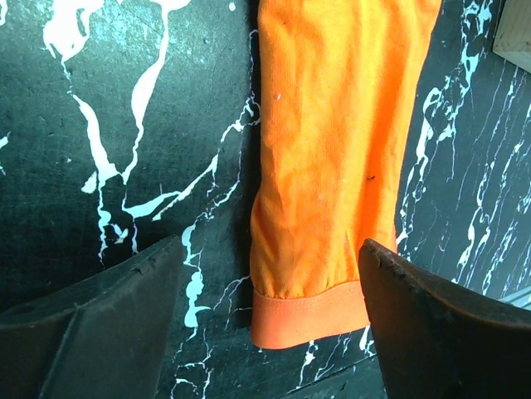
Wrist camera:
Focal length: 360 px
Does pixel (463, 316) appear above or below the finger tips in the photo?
below
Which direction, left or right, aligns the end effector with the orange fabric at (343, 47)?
right
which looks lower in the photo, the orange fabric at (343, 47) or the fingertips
the fingertips
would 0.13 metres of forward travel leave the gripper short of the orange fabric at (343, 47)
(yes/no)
no
